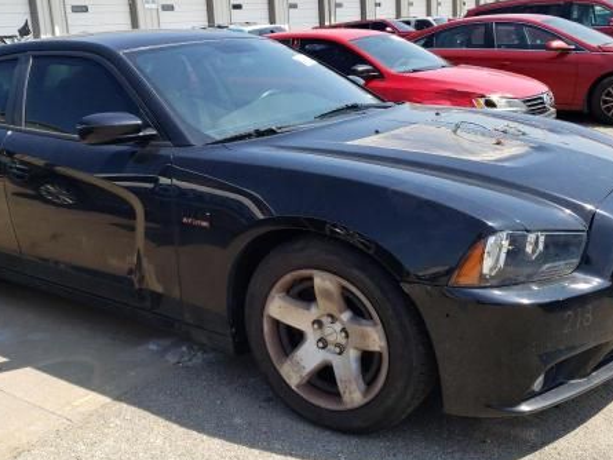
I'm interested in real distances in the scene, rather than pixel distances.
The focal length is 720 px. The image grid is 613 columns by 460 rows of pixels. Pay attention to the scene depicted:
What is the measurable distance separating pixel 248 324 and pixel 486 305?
40.1 inches

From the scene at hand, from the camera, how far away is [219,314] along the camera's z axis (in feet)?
10.00

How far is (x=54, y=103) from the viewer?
368cm

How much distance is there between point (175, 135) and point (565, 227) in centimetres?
165

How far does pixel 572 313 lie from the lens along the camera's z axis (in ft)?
7.98

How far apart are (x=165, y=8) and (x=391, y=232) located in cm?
1832

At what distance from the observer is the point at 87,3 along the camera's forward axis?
17.2 metres

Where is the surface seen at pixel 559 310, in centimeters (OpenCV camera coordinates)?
(82, 26, 241)

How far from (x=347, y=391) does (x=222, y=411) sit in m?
0.60

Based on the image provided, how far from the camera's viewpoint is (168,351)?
363cm

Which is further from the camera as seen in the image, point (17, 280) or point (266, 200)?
point (17, 280)

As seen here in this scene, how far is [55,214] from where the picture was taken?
3.55m

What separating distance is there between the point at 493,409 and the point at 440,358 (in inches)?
9.9

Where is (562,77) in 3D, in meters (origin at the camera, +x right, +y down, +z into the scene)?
(3.56, -2.12, 10.18)

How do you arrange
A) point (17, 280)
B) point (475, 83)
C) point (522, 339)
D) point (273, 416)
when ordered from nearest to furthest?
point (522, 339) < point (273, 416) < point (17, 280) < point (475, 83)

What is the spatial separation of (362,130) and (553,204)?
102 centimetres

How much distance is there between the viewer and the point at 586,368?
2.61m

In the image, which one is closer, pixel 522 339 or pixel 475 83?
pixel 522 339

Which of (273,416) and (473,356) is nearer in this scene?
(473,356)

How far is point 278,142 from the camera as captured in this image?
310 centimetres

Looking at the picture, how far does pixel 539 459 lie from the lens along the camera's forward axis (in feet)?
8.64

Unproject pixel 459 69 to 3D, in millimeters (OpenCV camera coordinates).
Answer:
(1719, -1810, 8174)

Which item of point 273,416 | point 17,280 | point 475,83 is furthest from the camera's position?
point 475,83
